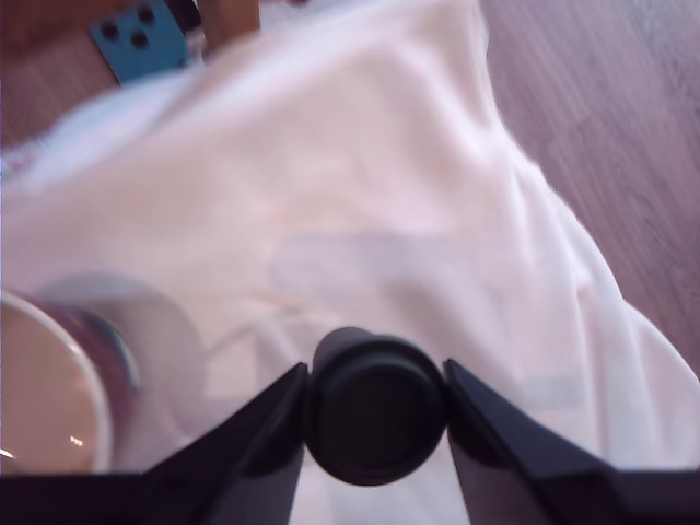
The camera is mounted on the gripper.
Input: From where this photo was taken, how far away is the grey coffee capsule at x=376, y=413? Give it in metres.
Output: approx. 0.109m
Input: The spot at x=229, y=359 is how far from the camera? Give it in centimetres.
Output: approx. 23.9cm
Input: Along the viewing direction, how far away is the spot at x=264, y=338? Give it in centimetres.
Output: approx. 24.4cm
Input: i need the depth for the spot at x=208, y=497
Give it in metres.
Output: approx. 0.071m
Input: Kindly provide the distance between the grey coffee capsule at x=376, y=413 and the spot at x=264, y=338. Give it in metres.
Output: approx. 0.144m
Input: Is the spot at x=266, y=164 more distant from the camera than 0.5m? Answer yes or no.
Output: no
